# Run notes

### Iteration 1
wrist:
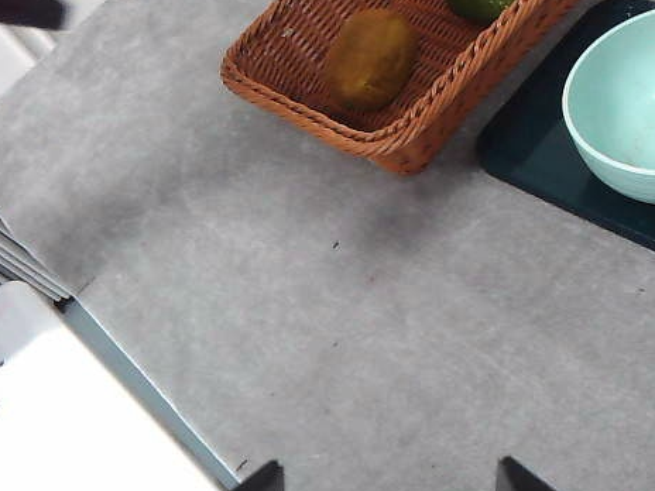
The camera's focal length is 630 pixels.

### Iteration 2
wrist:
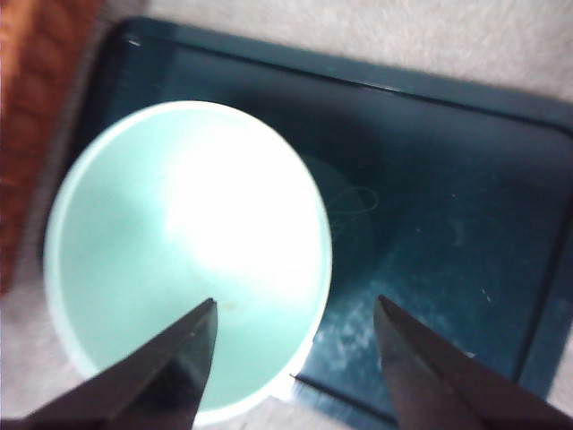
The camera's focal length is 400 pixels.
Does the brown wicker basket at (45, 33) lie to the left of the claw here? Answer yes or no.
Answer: Yes
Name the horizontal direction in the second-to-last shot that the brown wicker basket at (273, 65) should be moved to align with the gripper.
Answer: Right
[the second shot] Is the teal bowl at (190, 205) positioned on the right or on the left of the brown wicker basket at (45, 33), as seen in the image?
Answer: Right
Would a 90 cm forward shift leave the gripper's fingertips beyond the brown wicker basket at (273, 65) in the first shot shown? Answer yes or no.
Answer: Yes
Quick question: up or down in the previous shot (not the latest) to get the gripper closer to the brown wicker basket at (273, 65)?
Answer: Up
